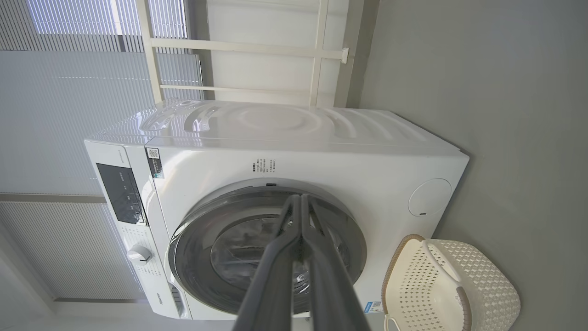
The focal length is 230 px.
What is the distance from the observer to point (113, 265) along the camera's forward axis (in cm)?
154.9

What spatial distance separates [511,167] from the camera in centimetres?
39.2

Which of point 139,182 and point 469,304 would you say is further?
point 139,182

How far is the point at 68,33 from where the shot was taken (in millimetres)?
952

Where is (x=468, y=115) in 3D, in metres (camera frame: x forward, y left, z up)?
(0.486, -0.394, 0.106)

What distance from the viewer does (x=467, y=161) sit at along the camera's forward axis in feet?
1.50

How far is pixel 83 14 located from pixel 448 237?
158.7cm

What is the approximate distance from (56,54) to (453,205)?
1.66 m

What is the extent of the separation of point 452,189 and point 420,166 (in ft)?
0.37

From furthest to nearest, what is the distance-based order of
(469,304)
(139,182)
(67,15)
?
(67,15)
(139,182)
(469,304)

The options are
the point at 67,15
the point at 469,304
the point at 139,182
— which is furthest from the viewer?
the point at 67,15

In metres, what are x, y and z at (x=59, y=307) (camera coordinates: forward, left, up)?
(1.652, 1.838, -1.147)

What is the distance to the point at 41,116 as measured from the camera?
1.08 meters

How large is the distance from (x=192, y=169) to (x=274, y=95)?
787 mm

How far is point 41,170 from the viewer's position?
3.896 ft

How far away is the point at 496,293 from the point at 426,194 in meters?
0.20

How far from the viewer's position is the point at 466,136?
1.600ft

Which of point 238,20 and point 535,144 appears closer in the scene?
point 535,144

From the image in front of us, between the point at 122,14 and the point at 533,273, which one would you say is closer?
the point at 533,273

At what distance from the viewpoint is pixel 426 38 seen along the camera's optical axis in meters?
0.63

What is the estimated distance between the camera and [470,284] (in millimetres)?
334

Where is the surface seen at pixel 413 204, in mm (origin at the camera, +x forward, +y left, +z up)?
(477, -263, -89)

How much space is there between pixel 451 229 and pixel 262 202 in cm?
46.3
